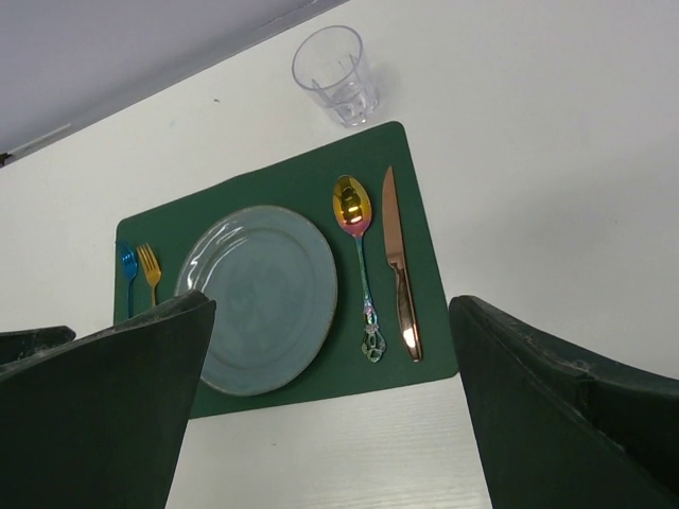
Which is the more distant of the spot at (281,54) and the spot at (540,20)? That would be the spot at (281,54).
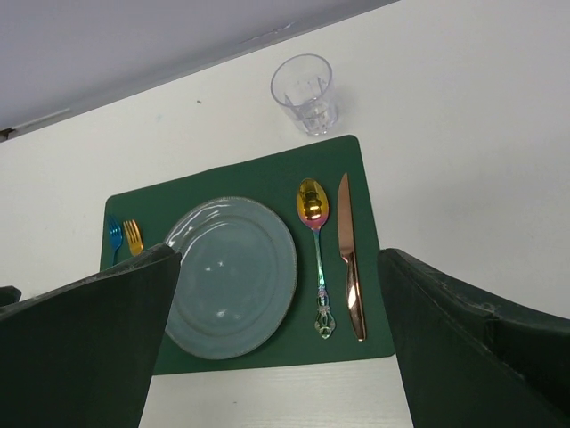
Which is the more distant of the spot at (332,201) and the spot at (77,357)? That would be the spot at (332,201).
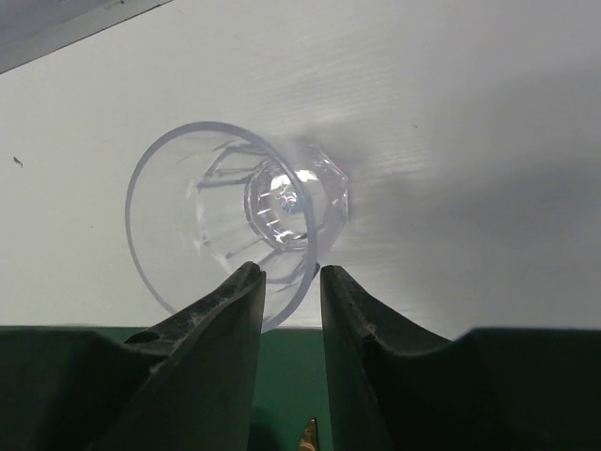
Which is the more distant of the spot at (585,363) and the spot at (243,182)? That would be the spot at (243,182).
